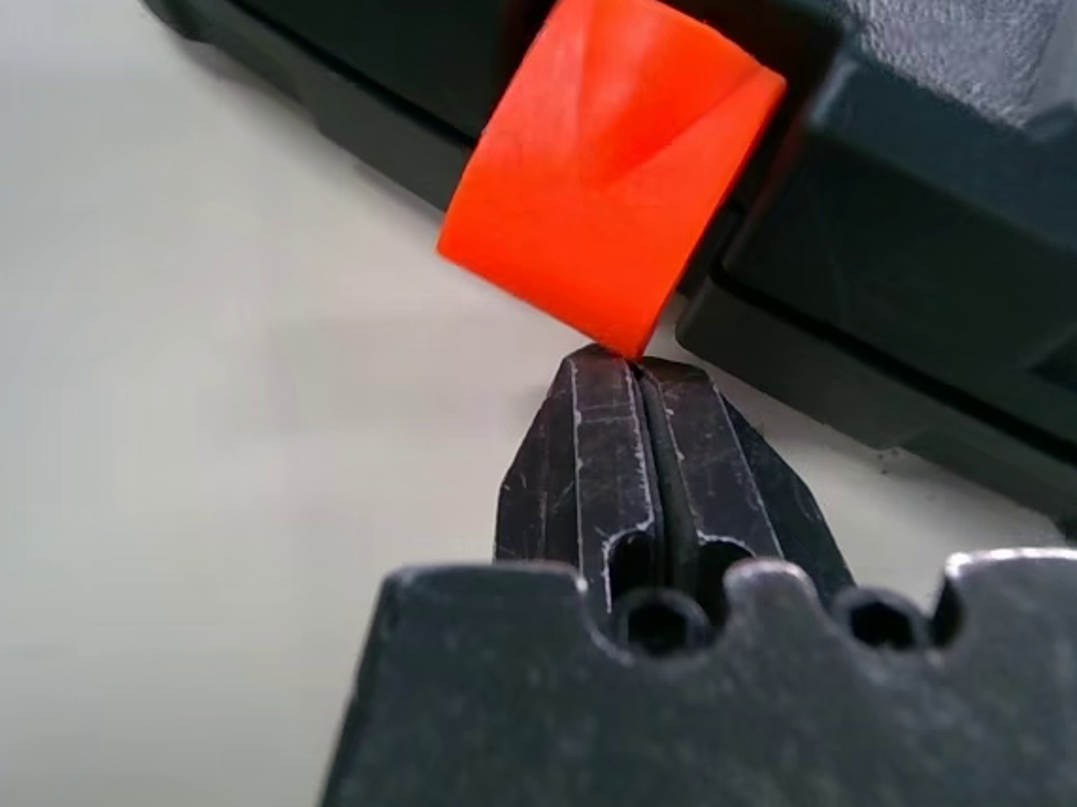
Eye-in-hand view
Find the true width of the orange latch. (Unit: m)
=> 0.03 meters
How far away from the viewer does the orange latch sit in m?
=> 0.08 meters
